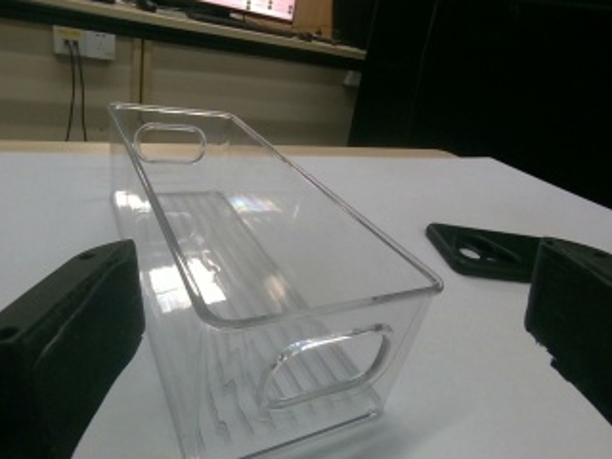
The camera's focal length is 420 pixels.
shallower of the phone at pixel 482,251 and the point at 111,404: The point at 111,404.
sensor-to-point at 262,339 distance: 13 centimetres.
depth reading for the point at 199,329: 12 centimetres.
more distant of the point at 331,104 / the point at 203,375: The point at 331,104.
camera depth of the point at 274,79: 175 centimetres.
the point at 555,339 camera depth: 9 centimetres.
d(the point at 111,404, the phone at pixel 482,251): 32 centimetres.
